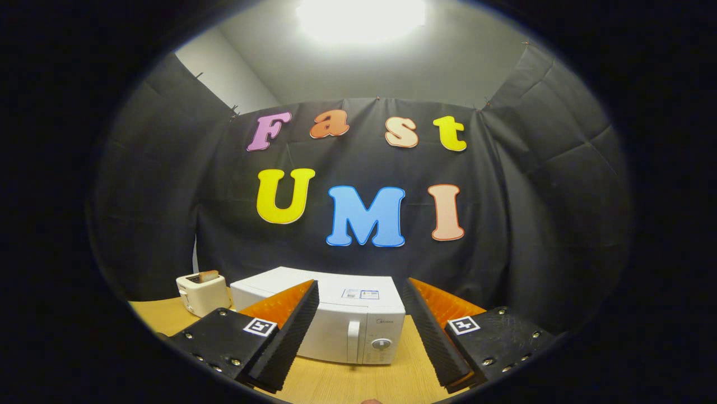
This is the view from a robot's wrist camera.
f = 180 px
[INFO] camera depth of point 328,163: 34 inches
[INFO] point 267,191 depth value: 32 inches
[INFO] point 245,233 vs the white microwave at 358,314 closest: the white microwave at 358,314
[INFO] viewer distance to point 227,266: 28 inches
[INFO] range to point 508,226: 25 inches
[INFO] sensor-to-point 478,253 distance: 27 inches
